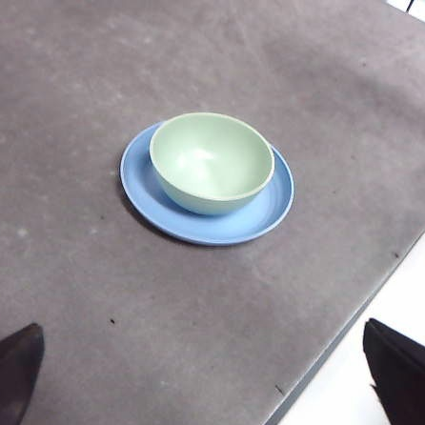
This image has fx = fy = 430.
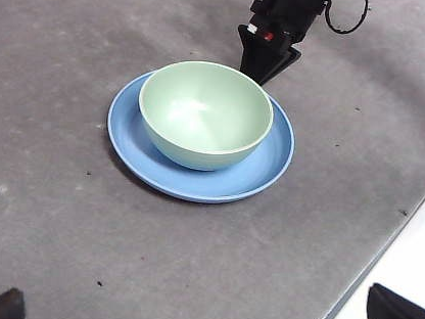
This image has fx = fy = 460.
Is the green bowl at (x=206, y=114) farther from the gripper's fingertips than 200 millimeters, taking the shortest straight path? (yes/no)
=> Yes
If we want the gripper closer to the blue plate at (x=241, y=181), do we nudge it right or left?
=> Right
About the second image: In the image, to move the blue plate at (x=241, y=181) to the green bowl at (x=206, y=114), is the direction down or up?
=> Up
